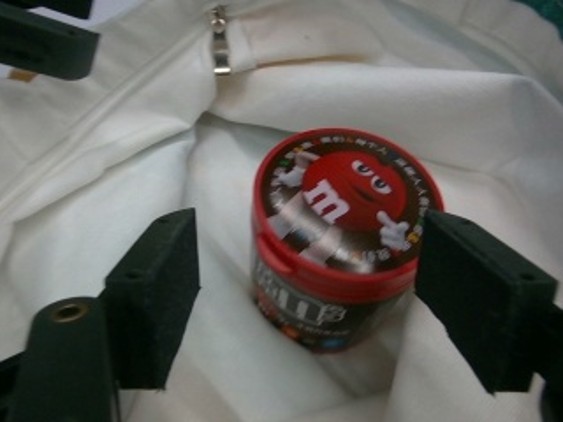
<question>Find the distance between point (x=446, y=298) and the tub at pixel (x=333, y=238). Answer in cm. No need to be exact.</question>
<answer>4</answer>
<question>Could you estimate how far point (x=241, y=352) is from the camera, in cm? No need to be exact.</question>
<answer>16</answer>
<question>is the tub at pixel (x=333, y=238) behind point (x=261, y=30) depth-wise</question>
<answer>no</answer>
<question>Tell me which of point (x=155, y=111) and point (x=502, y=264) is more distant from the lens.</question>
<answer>point (x=155, y=111)</answer>
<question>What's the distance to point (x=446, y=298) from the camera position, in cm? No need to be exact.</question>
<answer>8</answer>
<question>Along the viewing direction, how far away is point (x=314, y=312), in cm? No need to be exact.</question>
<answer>13</answer>
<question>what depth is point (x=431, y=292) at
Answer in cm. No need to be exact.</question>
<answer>9</answer>
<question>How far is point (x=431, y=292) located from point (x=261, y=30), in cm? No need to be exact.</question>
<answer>17</answer>
